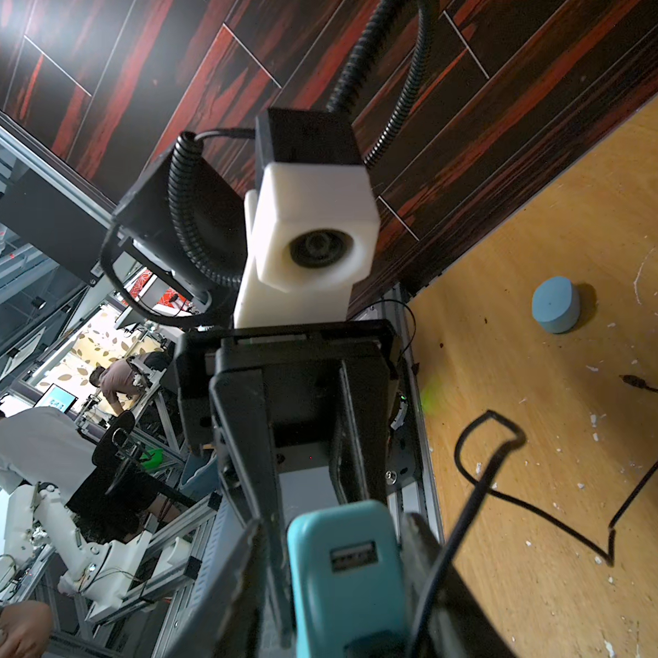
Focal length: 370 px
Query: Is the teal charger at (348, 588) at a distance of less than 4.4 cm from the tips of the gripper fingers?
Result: Yep
